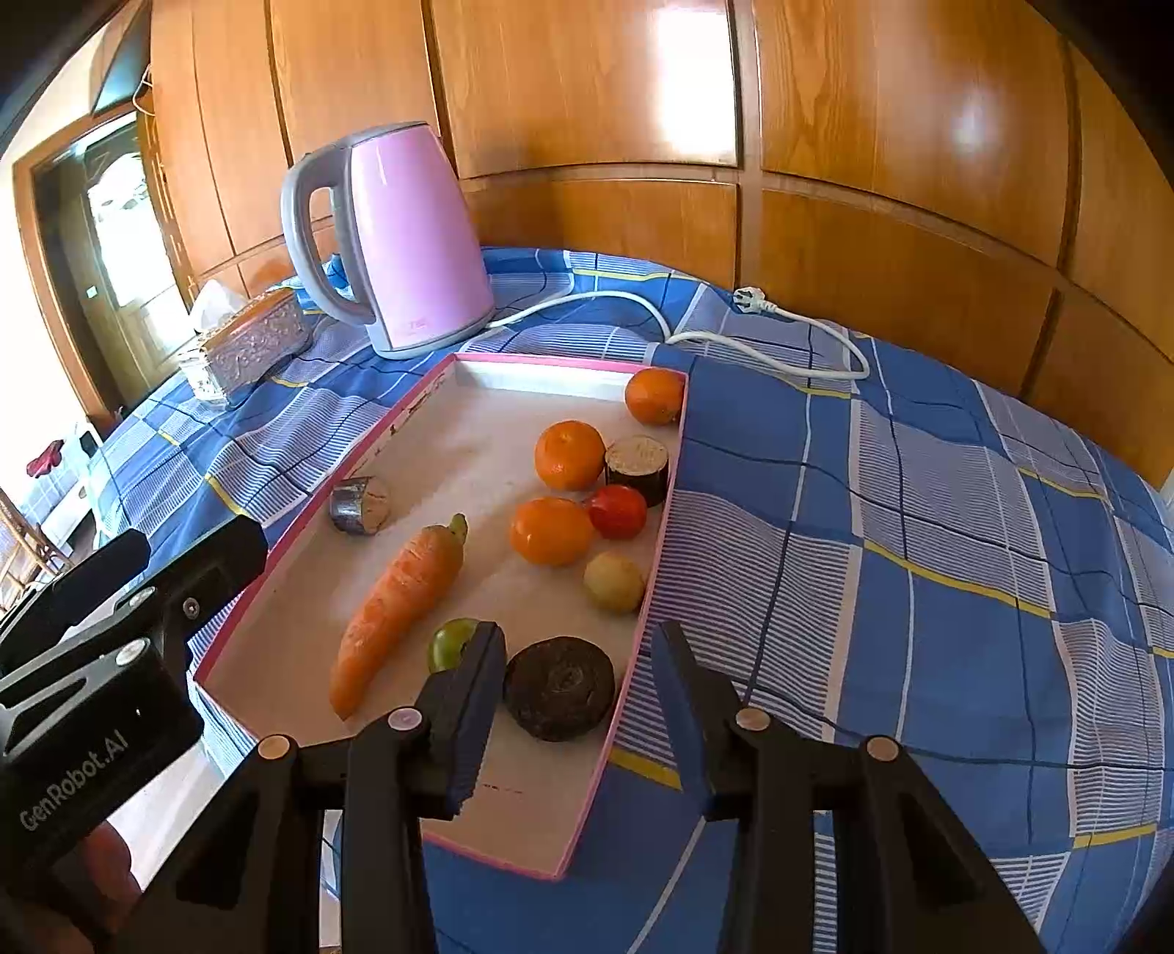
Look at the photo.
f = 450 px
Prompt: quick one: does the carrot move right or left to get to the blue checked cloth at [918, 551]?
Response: right

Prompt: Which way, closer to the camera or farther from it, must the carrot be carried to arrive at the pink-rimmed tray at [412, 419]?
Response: farther

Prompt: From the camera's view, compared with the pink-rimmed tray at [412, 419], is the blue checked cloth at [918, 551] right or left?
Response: right

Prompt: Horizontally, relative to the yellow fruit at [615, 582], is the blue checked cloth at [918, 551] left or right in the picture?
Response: right

